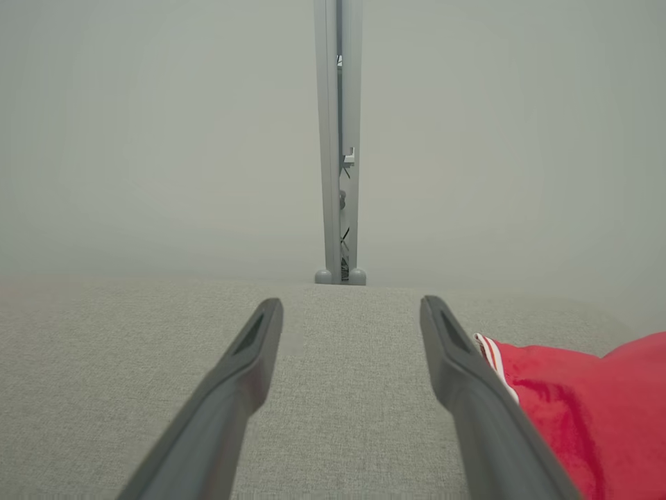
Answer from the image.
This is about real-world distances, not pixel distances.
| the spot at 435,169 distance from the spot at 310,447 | 22 in. |
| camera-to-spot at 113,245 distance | 31 in. |
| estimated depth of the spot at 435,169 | 26 in. |
